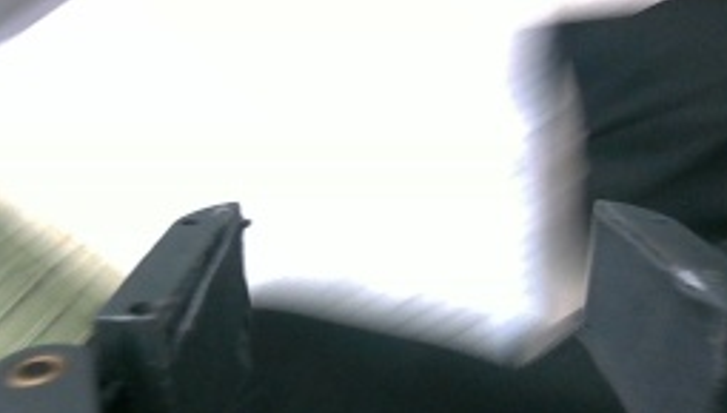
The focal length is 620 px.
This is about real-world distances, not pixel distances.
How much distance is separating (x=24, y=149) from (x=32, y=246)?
0.070 meters

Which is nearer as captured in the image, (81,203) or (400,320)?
(400,320)

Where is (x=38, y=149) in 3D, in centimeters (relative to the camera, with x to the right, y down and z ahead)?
(-18.7, -3.3, 35.5)

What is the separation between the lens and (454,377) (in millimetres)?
241

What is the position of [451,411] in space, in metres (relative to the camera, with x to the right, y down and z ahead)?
(0.034, 0.078, 0.234)

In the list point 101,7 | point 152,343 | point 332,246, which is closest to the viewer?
point 152,343

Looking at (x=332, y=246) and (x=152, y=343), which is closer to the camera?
(x=152, y=343)

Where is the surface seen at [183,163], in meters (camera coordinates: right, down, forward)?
(-0.096, -0.023, 0.331)

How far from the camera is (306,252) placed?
286mm

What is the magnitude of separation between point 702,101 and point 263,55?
0.774ft

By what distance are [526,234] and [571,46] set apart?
0.117 meters

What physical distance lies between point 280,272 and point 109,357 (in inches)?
8.40

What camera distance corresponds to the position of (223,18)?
1.289ft

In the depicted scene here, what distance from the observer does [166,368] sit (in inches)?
2.72

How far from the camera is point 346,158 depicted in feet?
1.029

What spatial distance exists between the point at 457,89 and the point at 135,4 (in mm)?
235

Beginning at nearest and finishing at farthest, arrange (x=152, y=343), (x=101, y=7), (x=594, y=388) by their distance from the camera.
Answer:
1. (x=152, y=343)
2. (x=594, y=388)
3. (x=101, y=7)

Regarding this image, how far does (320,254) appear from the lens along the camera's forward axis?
0.932 ft

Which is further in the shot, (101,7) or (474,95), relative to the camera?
(101,7)

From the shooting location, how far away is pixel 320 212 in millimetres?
298

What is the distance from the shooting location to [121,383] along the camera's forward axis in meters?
0.070

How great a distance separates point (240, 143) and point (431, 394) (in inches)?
6.67

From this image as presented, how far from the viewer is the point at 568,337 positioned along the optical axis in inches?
9.47
